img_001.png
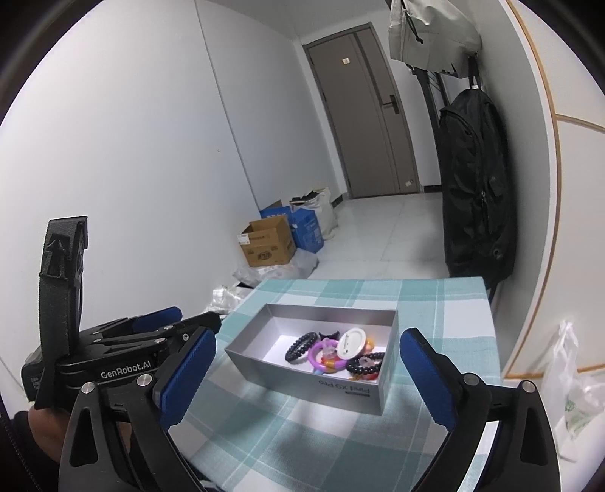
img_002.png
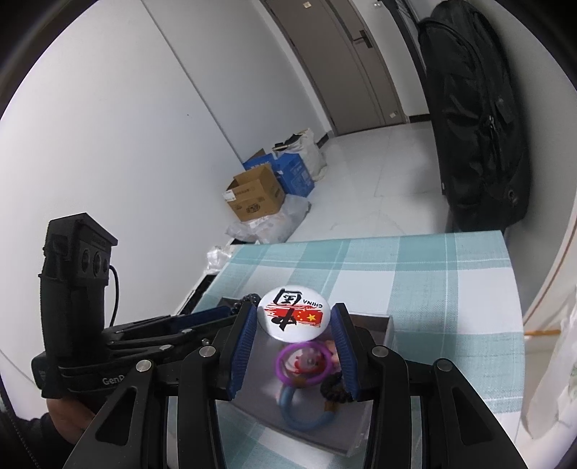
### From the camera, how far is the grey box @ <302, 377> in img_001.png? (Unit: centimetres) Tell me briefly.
Somewhere near 20.1 centimeters.

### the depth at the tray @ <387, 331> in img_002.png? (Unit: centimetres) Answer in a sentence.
Its depth is about 12.9 centimeters.

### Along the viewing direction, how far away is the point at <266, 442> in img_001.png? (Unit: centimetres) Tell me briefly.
Close to 18.8 centimeters.

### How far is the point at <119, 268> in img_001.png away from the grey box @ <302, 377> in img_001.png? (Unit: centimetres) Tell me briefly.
Around 99.0 centimeters, point to point.

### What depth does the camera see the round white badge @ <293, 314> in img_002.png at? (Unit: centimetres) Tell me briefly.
Close to 12.0 centimeters.

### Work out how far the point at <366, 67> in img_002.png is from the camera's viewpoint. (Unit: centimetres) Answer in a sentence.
I'd say 155.1 centimeters.

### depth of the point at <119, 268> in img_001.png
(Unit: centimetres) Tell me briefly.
Approximately 75.9 centimeters.

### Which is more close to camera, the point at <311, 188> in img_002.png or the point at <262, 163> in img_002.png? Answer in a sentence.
The point at <262, 163> in img_002.png is the nearer one.

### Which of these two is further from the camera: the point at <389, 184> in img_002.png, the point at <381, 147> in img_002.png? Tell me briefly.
Probably the point at <381, 147> in img_002.png.

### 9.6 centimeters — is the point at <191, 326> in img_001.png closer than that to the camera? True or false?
false

